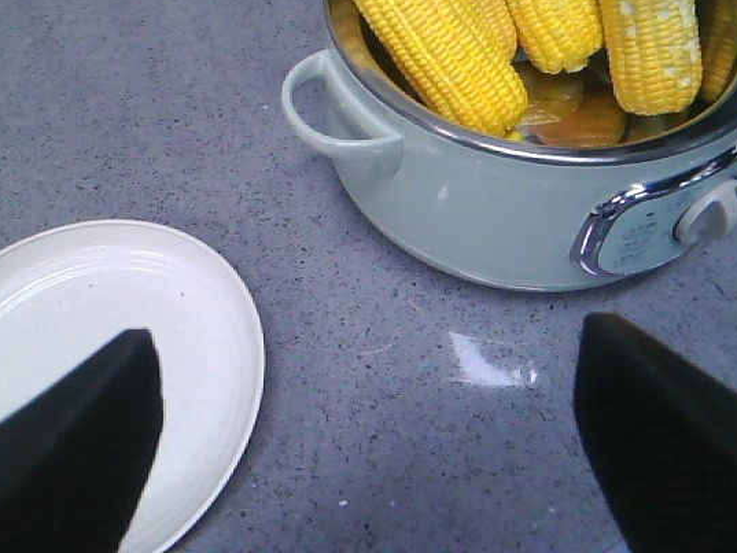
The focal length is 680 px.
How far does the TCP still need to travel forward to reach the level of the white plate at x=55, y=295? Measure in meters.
Approximately 0.250 m.

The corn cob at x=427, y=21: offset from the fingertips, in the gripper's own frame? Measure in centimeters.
The fingertips will meet the corn cob at x=427, y=21 after a gripper-frame move of 3.4 cm right, 2.5 cm up and 25.9 cm forward.

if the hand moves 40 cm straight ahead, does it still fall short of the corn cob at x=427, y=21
no

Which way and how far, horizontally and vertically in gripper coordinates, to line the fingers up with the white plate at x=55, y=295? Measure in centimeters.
The gripper should go 17.9 cm left and 13.0 cm down.

